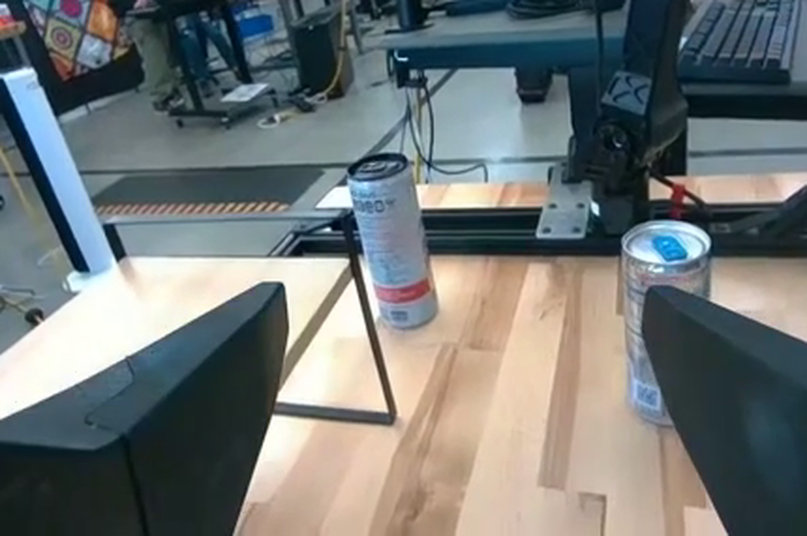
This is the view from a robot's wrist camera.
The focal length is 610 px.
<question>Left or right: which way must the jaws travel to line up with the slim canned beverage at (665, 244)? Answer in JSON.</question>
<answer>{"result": "right"}</answer>
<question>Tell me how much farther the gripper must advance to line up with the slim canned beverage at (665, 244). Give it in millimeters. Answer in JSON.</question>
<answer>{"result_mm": 247}</answer>
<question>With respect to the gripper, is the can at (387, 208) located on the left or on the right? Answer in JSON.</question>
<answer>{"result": "left"}</answer>
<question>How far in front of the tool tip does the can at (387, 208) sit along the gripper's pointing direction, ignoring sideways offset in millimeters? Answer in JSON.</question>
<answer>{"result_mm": 381}</answer>
